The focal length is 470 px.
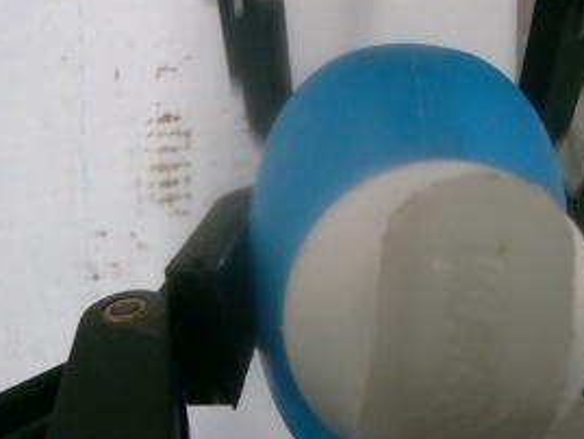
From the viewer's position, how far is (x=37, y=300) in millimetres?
365

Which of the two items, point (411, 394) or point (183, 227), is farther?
point (183, 227)

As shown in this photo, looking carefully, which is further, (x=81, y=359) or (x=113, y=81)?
(x=113, y=81)

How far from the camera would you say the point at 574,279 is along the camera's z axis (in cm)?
6.0

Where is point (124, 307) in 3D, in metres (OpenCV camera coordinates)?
(-0.026, 0.014, 0.078)

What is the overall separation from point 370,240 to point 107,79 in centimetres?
32.9

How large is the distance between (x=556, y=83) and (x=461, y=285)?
56mm

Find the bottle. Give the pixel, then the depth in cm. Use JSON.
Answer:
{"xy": [398, 129], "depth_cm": 7.1}

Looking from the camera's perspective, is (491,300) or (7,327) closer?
(491,300)

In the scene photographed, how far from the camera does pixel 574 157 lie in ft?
1.469

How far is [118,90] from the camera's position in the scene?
13.47 inches

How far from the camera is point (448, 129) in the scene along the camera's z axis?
0.069 meters

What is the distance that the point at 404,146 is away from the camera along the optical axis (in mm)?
68

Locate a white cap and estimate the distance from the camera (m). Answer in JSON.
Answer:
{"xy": [441, 324], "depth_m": 0.061}

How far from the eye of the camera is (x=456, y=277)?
0.059 metres

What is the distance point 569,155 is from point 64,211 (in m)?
0.458

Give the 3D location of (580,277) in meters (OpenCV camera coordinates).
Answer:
(0.039, 0.008, 0.060)

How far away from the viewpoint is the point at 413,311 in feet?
0.200

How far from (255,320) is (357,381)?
0.030 metres
